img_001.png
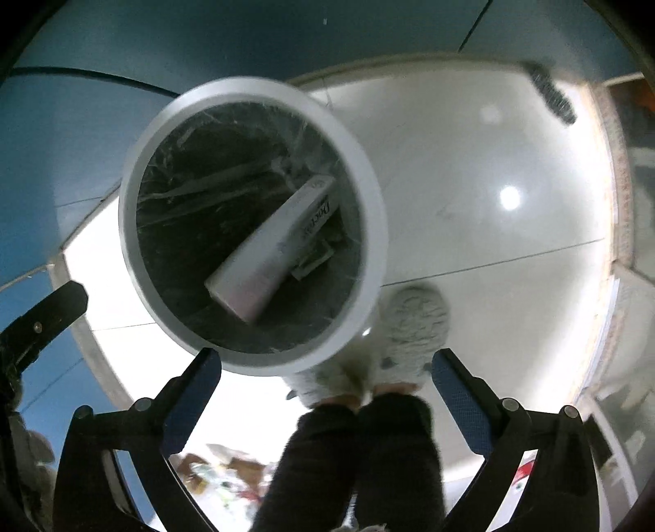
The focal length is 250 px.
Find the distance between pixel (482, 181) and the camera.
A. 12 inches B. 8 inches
A
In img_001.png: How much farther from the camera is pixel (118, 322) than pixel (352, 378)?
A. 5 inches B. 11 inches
A
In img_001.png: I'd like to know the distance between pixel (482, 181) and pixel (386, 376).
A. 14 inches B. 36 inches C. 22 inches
A
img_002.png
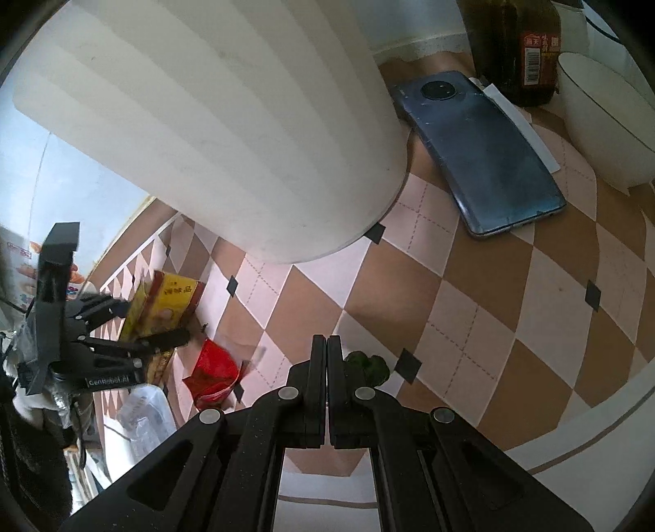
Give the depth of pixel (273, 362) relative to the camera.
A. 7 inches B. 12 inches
A
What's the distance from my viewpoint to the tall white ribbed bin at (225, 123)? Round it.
3 inches
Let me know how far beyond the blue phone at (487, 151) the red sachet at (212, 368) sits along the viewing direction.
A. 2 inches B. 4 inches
A
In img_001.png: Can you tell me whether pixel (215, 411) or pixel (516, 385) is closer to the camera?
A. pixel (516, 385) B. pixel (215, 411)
A
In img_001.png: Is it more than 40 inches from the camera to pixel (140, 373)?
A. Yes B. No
B
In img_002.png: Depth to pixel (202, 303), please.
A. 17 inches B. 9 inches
B
